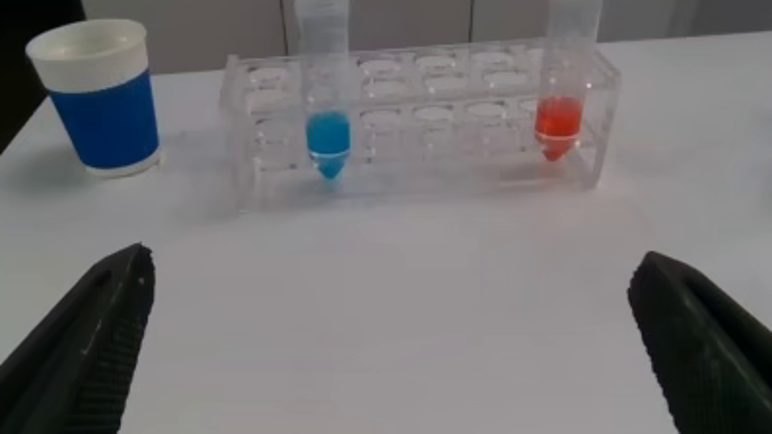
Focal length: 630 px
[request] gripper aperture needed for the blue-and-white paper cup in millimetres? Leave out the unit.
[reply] 64
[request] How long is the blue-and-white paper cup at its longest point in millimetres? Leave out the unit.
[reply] 106
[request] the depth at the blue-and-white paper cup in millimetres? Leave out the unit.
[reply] 393
